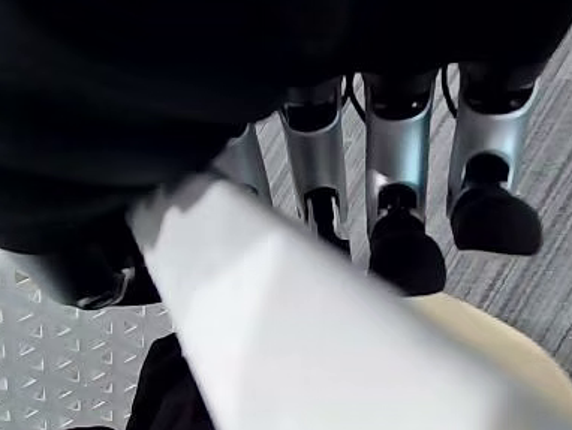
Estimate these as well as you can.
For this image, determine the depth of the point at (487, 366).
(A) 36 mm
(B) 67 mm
B
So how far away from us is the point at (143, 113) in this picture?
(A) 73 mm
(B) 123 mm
A
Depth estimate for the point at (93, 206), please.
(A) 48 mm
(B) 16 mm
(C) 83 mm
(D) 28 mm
C
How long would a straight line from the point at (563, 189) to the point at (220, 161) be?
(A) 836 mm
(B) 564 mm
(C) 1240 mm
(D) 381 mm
B
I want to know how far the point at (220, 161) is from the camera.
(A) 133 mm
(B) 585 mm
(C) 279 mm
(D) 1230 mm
A
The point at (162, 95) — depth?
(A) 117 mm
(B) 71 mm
B
